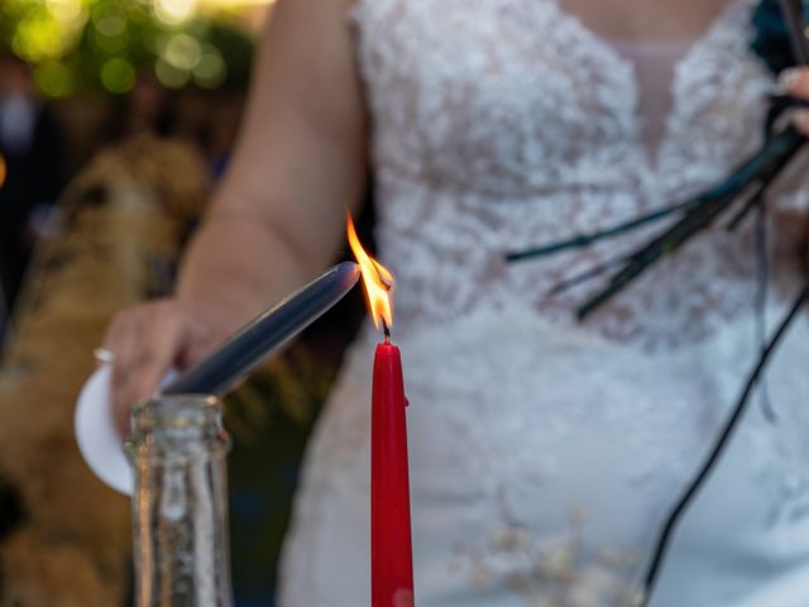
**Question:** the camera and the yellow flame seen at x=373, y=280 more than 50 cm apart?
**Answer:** yep

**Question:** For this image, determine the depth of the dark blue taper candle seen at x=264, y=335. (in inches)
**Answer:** Roughly 38.5 in.

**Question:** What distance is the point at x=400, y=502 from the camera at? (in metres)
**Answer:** I'd estimate 0.902 m.

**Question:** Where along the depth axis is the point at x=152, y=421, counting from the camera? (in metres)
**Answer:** The camera is 1.081 m from the point at x=152, y=421.

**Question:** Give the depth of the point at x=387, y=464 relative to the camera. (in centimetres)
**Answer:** The depth is 90.3 cm.

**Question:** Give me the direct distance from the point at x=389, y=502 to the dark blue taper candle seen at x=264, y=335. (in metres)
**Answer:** Estimated: 0.125 m.

